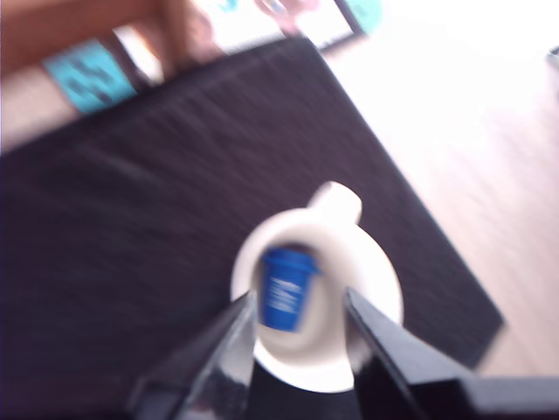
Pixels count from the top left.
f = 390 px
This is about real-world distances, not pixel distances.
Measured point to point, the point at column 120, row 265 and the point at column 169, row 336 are 54mm apart.
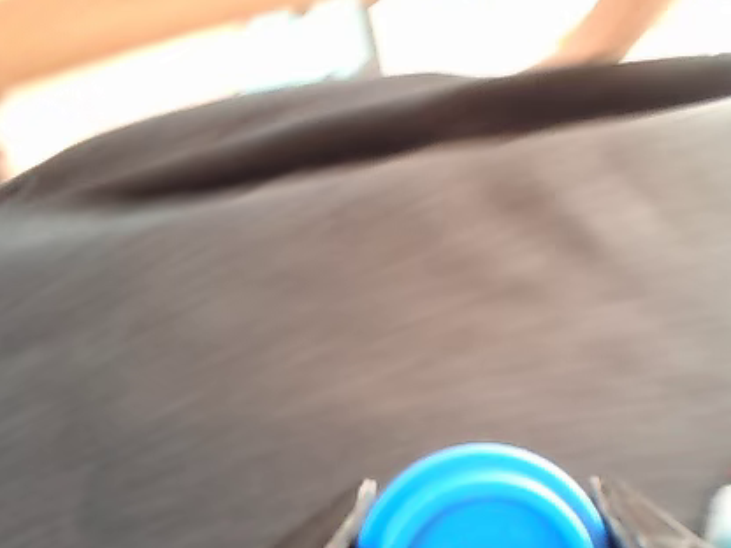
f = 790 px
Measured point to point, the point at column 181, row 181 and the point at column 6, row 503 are 93mm apart.
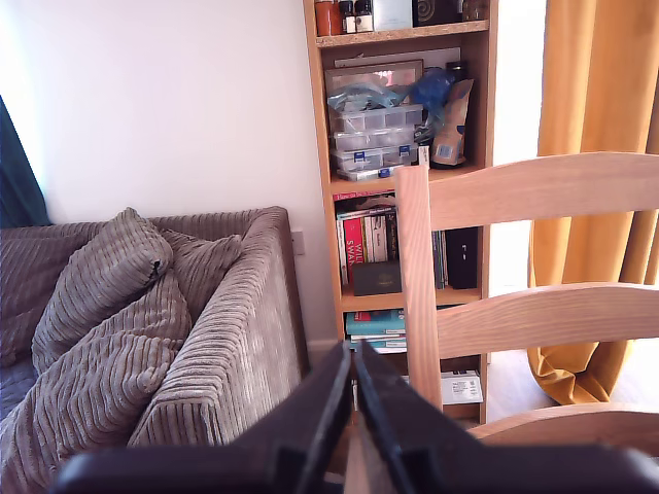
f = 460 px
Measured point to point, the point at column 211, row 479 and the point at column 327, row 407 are 41mm apart.
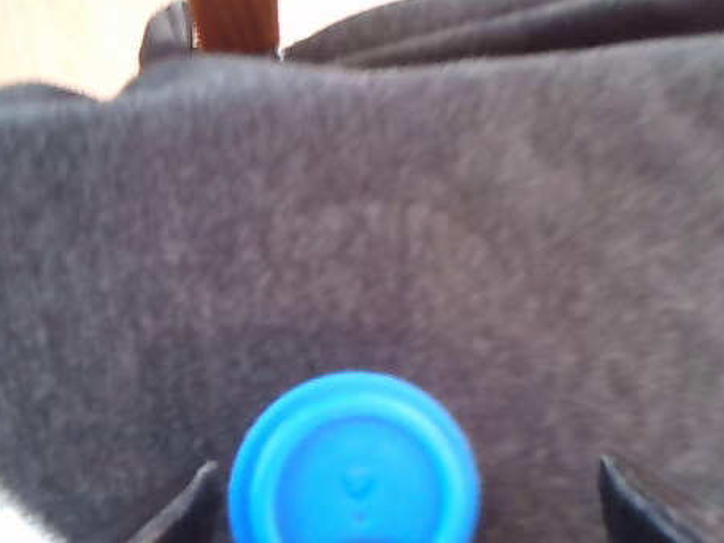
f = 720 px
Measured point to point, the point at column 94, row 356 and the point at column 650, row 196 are 124mm apart.
